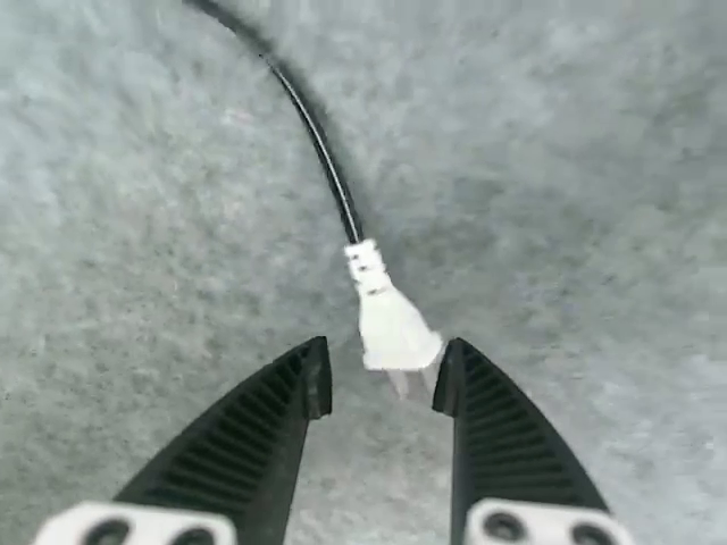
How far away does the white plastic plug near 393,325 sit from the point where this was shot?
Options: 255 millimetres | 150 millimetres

150 millimetres

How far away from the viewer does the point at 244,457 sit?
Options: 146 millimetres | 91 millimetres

91 millimetres

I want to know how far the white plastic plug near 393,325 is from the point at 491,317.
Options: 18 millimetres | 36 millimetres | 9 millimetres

36 millimetres

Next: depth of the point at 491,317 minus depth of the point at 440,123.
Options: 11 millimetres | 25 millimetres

25 millimetres

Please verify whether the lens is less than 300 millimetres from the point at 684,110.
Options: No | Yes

Yes

